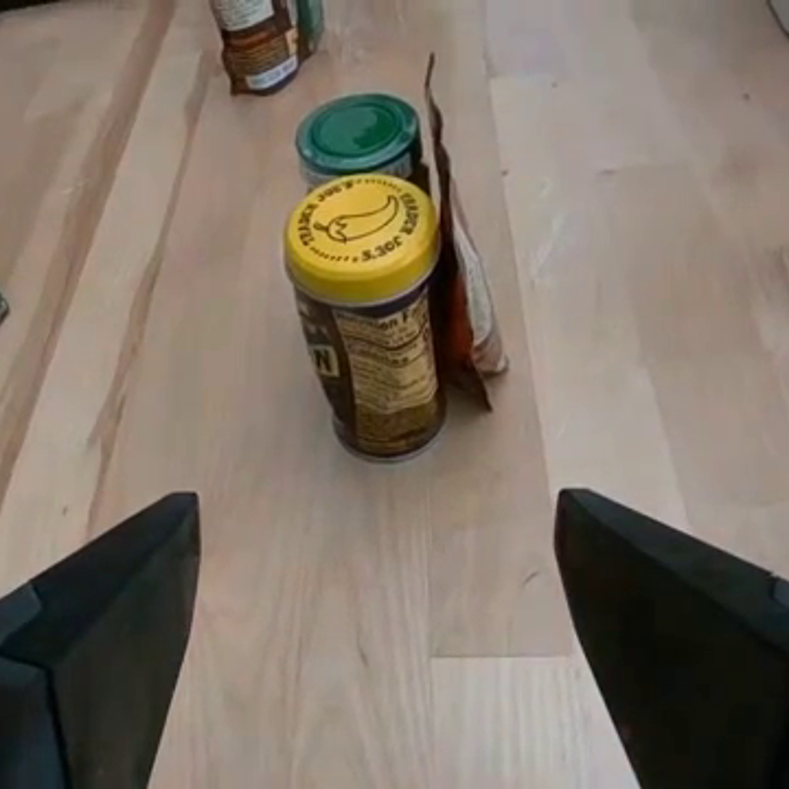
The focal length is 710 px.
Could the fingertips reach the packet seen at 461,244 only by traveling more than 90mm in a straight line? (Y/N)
Y
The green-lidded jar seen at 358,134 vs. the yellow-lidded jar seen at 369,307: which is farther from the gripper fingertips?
green-lidded jar
